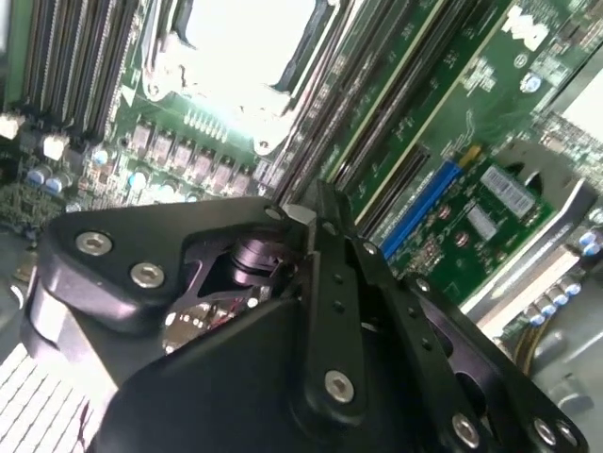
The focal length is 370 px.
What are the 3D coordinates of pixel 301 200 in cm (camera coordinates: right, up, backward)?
(0.1, 1.3, -19.6)

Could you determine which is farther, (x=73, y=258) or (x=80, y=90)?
(x=80, y=90)

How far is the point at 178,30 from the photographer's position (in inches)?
6.04

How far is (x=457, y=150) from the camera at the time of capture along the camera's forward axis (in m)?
0.184

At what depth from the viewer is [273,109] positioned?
17.0cm

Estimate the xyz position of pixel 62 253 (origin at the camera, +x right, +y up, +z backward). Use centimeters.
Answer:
(-4.2, -0.5, -6.6)

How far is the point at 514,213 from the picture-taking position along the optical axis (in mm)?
134

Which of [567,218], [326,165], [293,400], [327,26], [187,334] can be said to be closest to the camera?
[293,400]

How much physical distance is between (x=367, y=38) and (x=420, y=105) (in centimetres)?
3.6

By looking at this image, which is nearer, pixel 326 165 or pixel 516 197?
pixel 516 197

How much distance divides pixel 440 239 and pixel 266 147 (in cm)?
9.2

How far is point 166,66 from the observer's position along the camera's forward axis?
0.162 metres

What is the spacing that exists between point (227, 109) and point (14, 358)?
14.8cm

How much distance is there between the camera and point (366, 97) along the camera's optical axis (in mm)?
169

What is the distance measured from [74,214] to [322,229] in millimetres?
70

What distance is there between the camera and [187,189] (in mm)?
196

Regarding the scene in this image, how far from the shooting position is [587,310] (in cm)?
21.7

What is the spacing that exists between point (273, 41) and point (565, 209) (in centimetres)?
12.5

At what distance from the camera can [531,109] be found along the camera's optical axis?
172 millimetres

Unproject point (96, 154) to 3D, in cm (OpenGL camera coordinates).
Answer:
(-9.9, 3.4, -18.1)

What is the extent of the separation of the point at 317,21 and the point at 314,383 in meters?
0.141

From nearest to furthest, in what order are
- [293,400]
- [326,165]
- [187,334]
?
[293,400], [326,165], [187,334]
